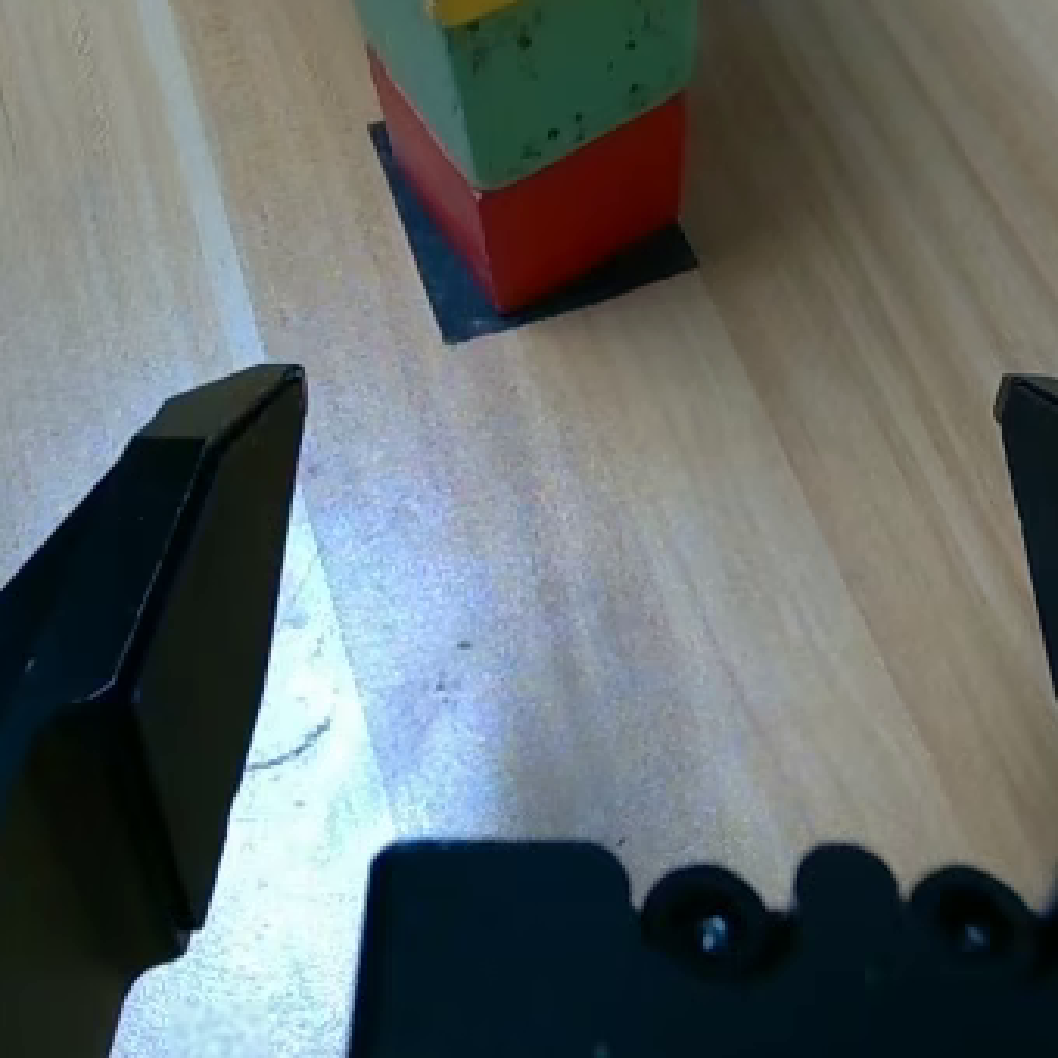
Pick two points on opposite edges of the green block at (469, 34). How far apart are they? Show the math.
True span ≈ 5.3 cm
Endpoints: (355, 5), (681, 88)
Span in the image = √((681 − 355)² + (88 − 5)²) = 336 px
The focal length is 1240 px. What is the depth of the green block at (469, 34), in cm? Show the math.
Distance = focal length × true span / span in the image = 1240 × 5.3 / 336 = 19.6 cm
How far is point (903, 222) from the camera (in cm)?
22.4
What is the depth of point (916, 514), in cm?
19.7
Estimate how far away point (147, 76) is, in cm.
26.0
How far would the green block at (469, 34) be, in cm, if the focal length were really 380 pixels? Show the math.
Distance = focal length × true span / span in the image = 380 × 5.3 / 336 = 6.0 cm
